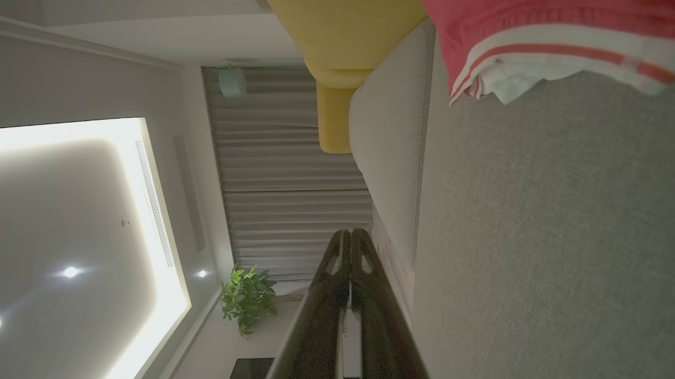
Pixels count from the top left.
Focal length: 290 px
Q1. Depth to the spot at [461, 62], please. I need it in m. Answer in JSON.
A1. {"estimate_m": 0.195}

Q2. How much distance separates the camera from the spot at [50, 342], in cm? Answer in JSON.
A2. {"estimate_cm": 184.7}

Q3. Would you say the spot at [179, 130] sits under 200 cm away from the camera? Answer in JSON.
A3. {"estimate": false}

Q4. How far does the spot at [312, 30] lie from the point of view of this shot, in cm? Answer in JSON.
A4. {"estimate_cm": 77.4}

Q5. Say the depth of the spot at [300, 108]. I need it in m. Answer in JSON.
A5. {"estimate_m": 3.599}

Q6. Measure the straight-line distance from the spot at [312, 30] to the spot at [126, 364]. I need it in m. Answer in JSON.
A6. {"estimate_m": 3.181}

